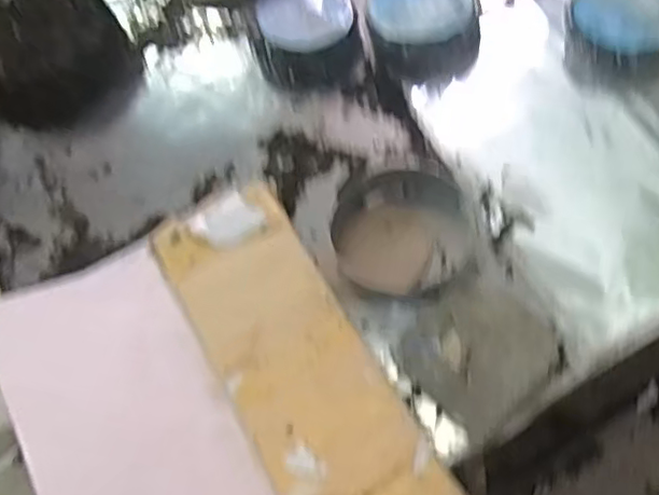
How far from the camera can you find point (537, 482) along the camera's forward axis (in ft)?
4.189

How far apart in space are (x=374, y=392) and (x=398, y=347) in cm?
5.7

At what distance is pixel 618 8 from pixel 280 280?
601 mm

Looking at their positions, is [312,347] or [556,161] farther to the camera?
[556,161]

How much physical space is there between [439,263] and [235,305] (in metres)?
0.253

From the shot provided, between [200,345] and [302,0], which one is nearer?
[200,345]

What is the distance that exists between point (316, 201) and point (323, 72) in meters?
0.223

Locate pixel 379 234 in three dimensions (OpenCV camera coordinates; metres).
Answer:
(0.068, -0.017, 0.851)

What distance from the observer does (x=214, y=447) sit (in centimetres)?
72.0

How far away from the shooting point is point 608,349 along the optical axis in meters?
0.709

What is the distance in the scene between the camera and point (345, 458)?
70.0cm

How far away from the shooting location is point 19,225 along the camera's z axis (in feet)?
3.288

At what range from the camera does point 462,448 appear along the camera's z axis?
703mm

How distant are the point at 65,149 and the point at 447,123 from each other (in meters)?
0.576

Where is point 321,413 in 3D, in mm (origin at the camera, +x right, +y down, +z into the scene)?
(-5, 181, 729)

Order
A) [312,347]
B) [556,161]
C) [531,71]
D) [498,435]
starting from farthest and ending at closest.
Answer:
1. [531,71]
2. [556,161]
3. [312,347]
4. [498,435]

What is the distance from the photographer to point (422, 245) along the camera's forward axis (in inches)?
32.75

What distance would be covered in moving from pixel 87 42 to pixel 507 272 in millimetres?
752

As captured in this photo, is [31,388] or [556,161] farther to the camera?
[556,161]

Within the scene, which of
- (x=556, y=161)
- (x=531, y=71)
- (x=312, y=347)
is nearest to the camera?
(x=312, y=347)

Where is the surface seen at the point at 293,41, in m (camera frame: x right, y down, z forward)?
(-0.049, -0.308, 0.999)

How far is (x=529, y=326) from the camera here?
0.731 meters

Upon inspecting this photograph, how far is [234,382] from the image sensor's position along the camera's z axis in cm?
76.5
